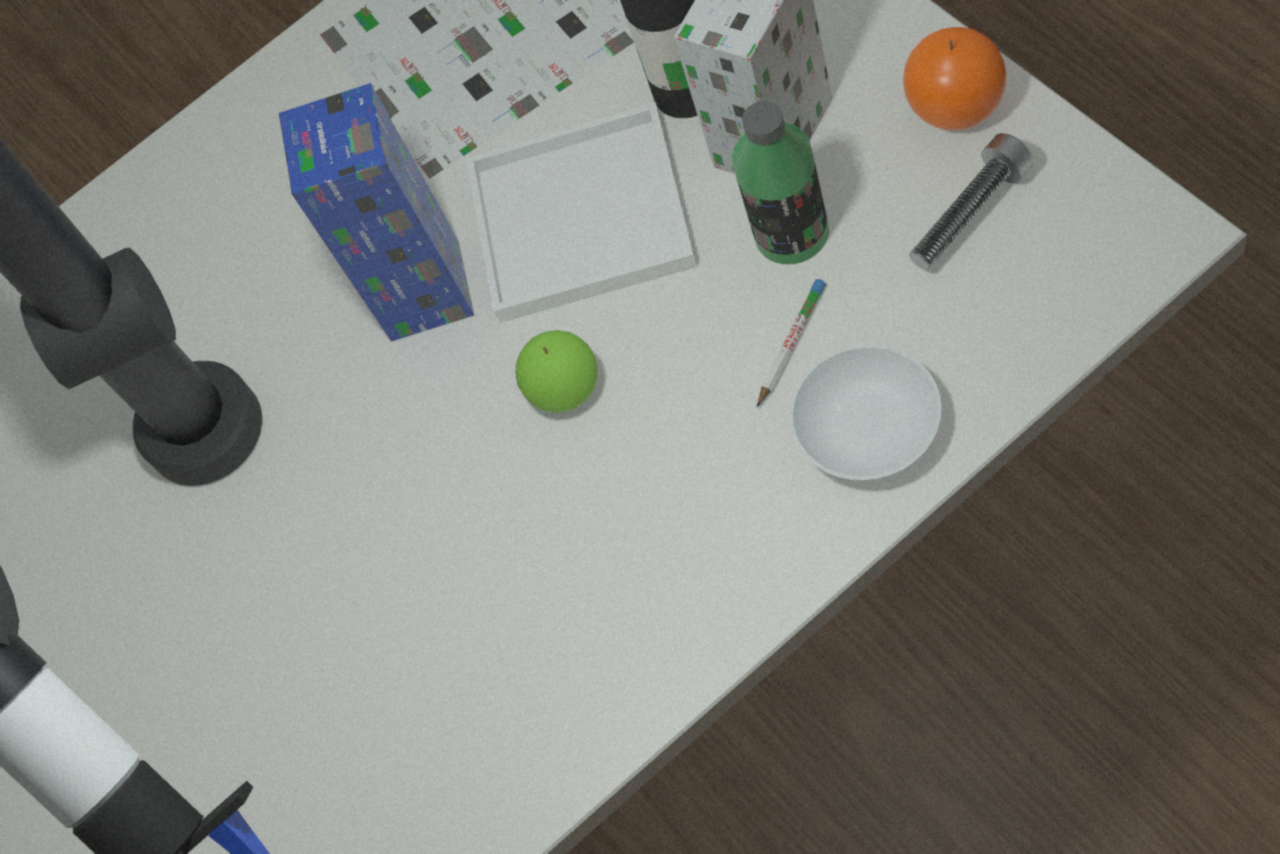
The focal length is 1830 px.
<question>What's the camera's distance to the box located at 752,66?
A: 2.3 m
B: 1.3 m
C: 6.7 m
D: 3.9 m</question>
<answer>B</answer>
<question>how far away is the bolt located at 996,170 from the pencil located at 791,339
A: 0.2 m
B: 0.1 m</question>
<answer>A</answer>
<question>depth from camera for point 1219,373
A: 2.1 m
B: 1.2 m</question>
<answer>A</answer>
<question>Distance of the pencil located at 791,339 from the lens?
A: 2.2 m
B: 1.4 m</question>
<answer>B</answer>
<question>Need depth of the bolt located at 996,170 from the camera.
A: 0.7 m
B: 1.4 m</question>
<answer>B</answer>
